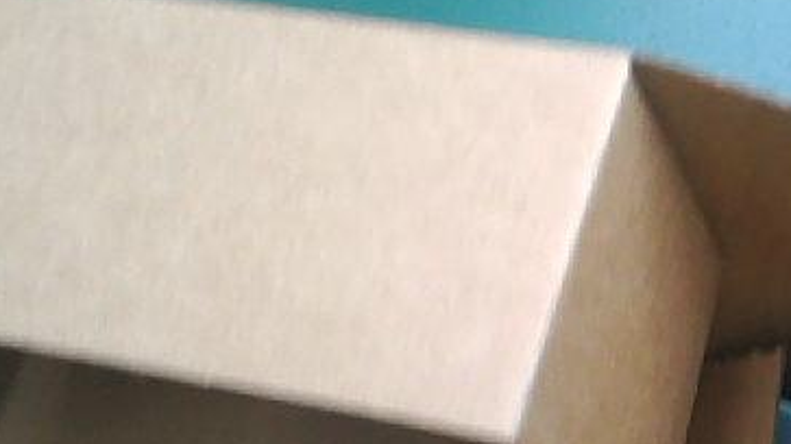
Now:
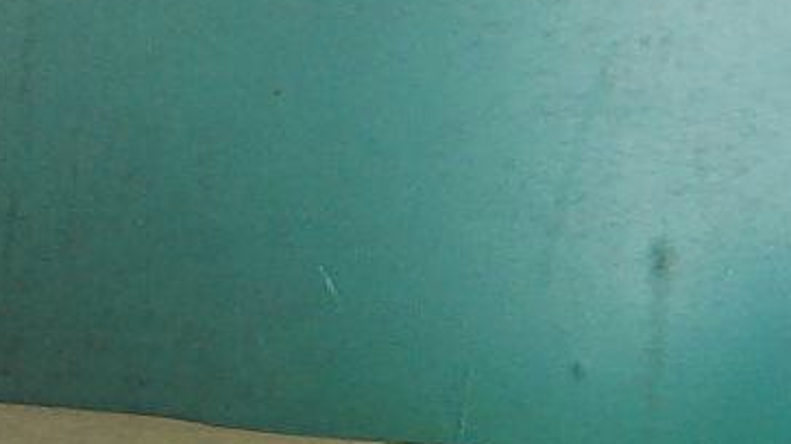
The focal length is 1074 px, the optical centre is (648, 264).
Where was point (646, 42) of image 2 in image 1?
out of view
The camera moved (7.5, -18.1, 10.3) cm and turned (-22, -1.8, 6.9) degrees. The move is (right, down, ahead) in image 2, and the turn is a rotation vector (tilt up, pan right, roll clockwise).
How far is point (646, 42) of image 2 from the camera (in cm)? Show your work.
Same point in image 1: out of view, so can't triangulate
Depth ≈ 29.8 cm
